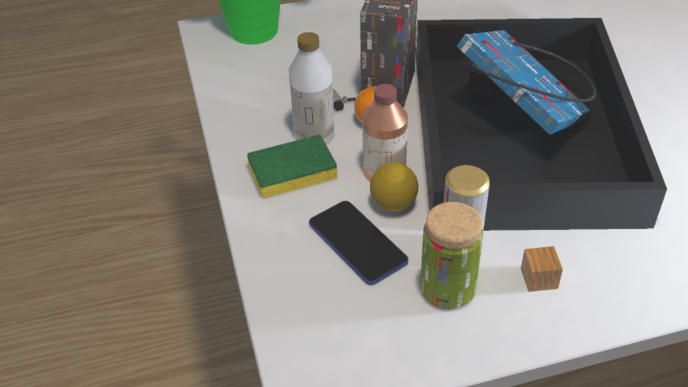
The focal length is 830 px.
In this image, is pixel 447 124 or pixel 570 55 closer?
pixel 447 124

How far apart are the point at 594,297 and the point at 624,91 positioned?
0.343m

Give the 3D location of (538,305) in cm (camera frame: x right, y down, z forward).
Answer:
(24.1, 13.8, 102.5)

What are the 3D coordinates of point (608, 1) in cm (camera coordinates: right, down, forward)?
(48.7, -35.3, 151.6)

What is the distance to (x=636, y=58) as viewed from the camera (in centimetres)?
138.8

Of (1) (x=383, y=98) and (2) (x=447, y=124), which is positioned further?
(2) (x=447, y=124)

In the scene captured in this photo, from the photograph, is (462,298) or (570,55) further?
(570,55)

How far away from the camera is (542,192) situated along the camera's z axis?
3.494 ft

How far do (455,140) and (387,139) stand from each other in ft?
0.539

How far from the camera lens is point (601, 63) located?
1.298 meters

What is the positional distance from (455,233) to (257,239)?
11.75 inches

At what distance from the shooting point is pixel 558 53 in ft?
4.521

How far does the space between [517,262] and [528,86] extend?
249 millimetres

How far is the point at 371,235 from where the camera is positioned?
1.105m

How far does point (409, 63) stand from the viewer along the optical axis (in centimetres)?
129.1

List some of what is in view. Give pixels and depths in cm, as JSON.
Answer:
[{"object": "bottle", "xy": [311, 91], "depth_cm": 117.1}, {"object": "block", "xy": [541, 268], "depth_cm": 101.7}, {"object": "box", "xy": [389, 35], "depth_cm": 121.2}, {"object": "sponge", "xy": [292, 165], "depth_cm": 117.8}]

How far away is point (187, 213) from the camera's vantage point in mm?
2271

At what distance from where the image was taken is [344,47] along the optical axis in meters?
1.432
